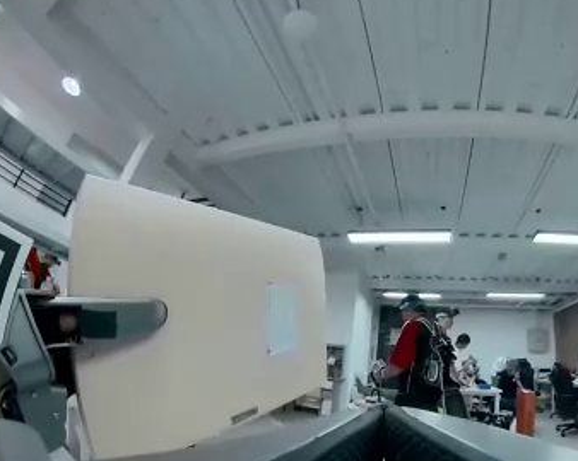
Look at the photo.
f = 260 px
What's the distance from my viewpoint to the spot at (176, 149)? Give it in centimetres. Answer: 270.0 cm
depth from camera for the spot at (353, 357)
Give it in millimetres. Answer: 4139 mm
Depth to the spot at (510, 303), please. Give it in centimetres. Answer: 376.5 cm
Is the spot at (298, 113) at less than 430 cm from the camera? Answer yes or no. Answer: Yes
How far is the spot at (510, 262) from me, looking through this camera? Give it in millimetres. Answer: 3160 mm
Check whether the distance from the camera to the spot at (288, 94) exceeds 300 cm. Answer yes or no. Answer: No
